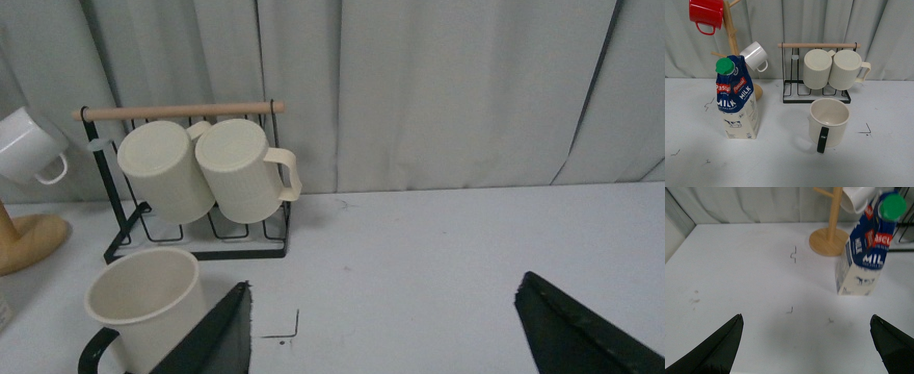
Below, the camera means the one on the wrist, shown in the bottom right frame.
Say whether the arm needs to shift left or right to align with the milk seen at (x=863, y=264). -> Hmm, right.
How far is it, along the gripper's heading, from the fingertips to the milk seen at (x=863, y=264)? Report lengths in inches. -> 6.2 inches.
